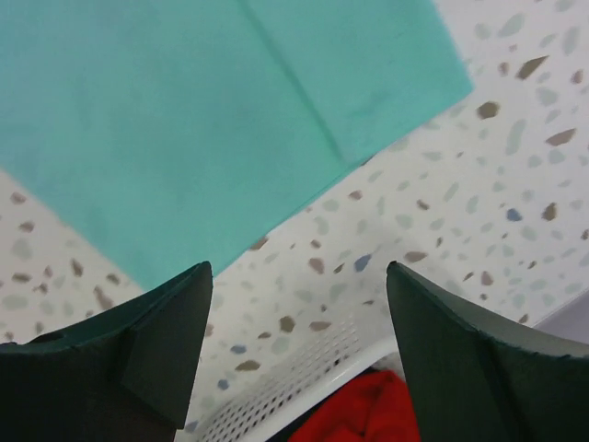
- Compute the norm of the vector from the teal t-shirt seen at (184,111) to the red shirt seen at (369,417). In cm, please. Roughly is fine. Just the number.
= 33
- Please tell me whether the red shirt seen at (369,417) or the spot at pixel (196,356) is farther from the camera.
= red shirt seen at (369,417)
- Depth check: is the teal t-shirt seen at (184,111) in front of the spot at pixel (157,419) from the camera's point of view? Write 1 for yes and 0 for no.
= 0
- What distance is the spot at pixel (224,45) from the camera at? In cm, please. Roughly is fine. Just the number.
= 26
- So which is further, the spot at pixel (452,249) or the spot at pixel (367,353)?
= spot at pixel (452,249)
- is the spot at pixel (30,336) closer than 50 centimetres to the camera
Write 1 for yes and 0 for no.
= 1
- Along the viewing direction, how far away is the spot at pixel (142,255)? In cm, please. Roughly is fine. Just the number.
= 32
